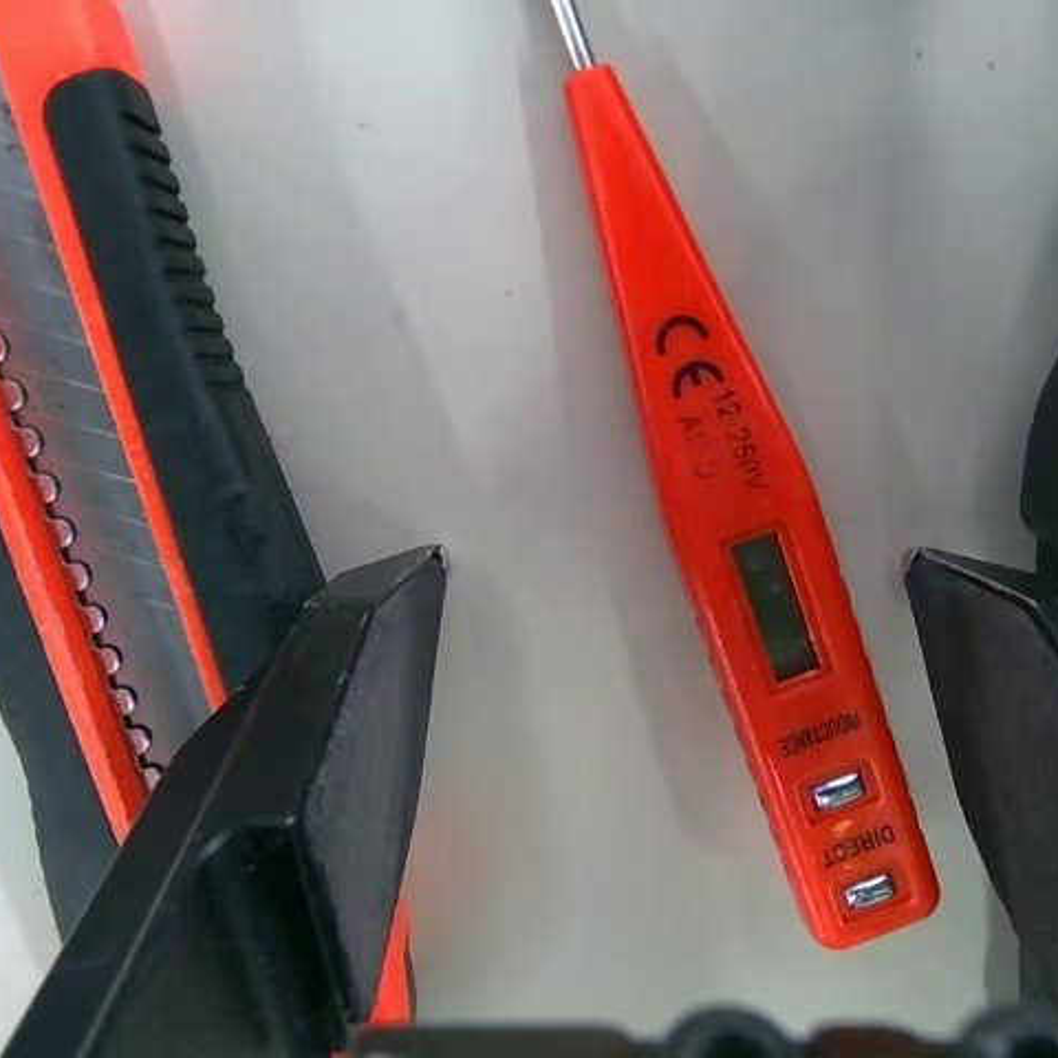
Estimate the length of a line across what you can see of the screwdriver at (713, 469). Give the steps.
Actual span ≈ 1.5 cm
Endpoints: (657, 488), (795, 442)
Apparent span = √((795 − 657)² + (488 − 442)²) = 145 px
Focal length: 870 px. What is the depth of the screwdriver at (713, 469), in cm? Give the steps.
Depth = focal length × actual span ÷ apparent span = 870 × 1.5 ÷ 145 = 9.0 cm
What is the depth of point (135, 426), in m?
0.08
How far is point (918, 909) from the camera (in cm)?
10.1
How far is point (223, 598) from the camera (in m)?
0.09
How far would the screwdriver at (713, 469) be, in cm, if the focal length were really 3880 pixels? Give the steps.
Depth = focal length × actual span ÷ apparent span = 3880 × 1.5 ÷ 145 = 40.1 cm
